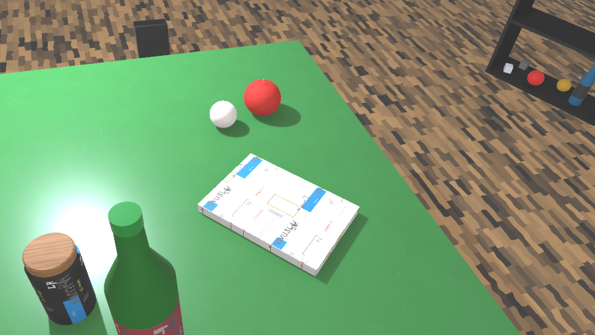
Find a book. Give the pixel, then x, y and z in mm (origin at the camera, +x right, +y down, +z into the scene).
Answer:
(280, 212), at (-30, 79, 832)

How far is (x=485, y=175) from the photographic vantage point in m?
1.966

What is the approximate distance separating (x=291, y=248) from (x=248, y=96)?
375 mm

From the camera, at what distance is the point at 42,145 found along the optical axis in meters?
0.916

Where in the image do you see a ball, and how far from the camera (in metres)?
(223,114), 0.968 metres

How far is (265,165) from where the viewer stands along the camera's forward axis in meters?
0.913

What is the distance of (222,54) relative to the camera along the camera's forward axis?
3.991 feet

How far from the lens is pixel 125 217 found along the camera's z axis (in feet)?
1.438

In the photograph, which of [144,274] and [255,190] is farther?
[255,190]

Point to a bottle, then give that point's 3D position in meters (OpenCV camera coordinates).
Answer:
(140, 280), at (-0.159, 0.114, 0.482)

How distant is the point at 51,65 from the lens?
7.248 ft

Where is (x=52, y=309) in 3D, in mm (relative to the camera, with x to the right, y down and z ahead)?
(-326, 189, 631)

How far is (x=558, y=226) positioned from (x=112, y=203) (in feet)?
5.379

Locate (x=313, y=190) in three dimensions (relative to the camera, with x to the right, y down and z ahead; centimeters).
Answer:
(3.0, 4.2, 87.8)

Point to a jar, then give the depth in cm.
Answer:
(59, 278), 59.1 cm

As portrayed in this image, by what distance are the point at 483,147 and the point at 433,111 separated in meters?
0.293

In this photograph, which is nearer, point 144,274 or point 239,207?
point 144,274

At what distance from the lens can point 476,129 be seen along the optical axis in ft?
7.178

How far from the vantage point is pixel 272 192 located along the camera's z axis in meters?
0.864

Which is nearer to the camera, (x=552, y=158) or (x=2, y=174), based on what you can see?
(x=2, y=174)

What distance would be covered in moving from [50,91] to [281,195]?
583mm
